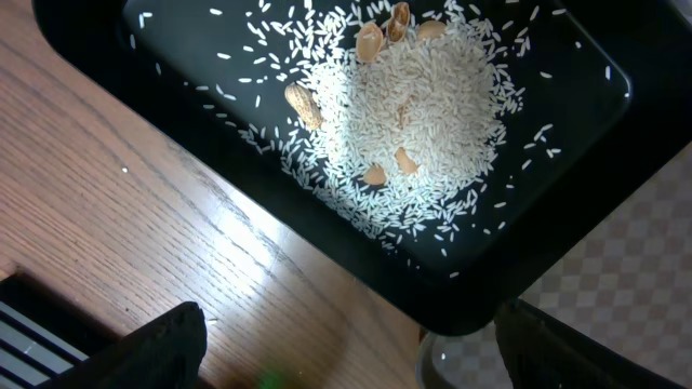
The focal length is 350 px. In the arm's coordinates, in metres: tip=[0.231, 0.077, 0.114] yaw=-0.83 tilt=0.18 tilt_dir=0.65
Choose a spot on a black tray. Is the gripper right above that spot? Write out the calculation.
Black tray: pixel (623, 133)
Spot straight below the gripper: (344, 195)
Gap right in the picture ≈ 0.157 m
Gap up in the picture ≈ 0.040 m
Picture right, in the arm's axes = (cos(yaw), sin(yaw)) = (cos(-0.83), sin(-0.83)) = (0.675, -0.738)
Picture up, in the arm's axes = (-sin(yaw), cos(yaw)) = (0.738, 0.675)
Move = gap right × picture right + gap up × picture up = 0.157 × (0.675, -0.738) + 0.040 × (0.738, 0.675) = (0.135, -0.089) m
New position = tip + move = (0.231, 0.077) + (0.135, -0.089) = (0.366, -0.012) m
Length of the move = √(0.135² + (-0.089)²) = 0.162 m
Lined up (within 0.02 m)? 0.162 ≥ 0.02, so no
